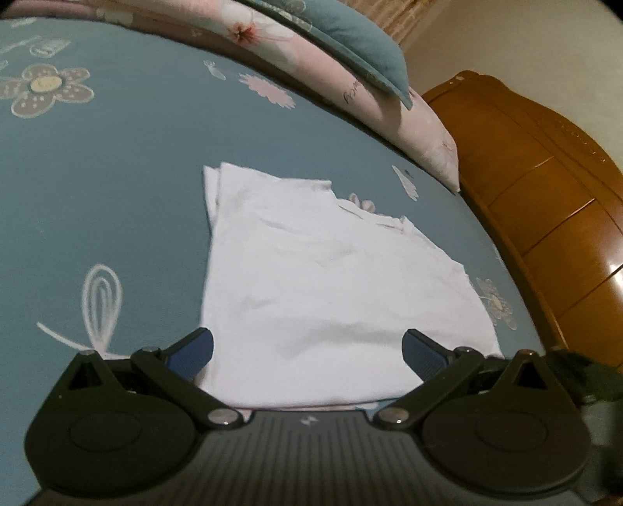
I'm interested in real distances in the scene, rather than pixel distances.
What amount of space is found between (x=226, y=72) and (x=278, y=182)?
0.38 m

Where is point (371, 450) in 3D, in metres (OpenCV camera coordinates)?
(0.013, 0.038, 0.050)

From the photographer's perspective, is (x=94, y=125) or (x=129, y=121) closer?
(x=94, y=125)

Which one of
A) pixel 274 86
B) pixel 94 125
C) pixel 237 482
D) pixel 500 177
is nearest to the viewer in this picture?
pixel 237 482

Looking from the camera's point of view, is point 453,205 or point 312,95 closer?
point 312,95

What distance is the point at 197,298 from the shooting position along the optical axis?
0.20 metres

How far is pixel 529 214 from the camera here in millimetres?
810

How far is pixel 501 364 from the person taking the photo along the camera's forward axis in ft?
0.27

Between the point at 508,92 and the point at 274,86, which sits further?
the point at 508,92

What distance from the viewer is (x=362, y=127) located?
80.6 cm

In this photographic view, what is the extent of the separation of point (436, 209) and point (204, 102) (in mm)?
593

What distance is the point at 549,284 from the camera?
0.69 m

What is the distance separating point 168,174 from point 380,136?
780 millimetres

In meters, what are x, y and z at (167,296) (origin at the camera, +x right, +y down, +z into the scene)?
(-0.095, 0.022, 0.182)

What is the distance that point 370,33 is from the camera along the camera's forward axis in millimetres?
597

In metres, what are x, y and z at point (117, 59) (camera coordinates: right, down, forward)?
(-0.330, -0.356, 0.328)

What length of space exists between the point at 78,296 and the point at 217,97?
0.40 meters

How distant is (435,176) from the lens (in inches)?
36.37

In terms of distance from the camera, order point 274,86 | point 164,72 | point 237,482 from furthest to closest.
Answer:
point 274,86
point 164,72
point 237,482

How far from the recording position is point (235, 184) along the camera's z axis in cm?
28.2

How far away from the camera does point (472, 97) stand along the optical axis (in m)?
1.16

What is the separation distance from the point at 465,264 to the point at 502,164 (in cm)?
70.8

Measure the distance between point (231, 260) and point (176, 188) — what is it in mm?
93
